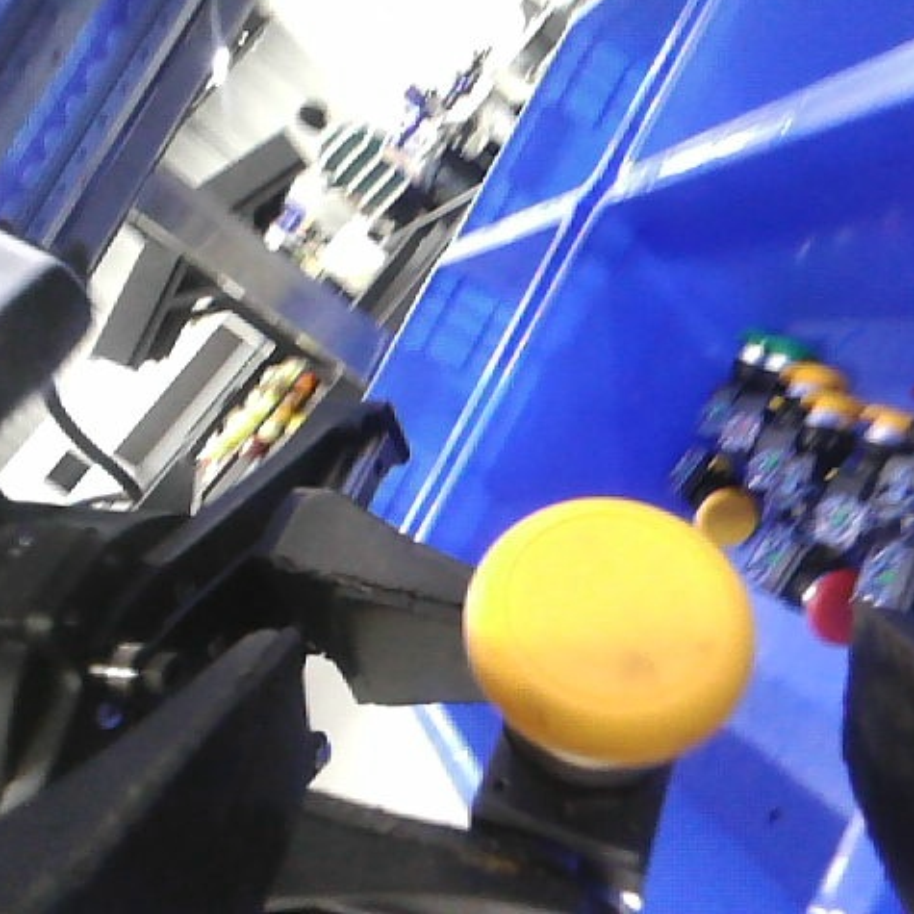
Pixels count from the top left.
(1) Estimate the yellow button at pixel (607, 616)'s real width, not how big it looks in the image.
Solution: 0.035 m.
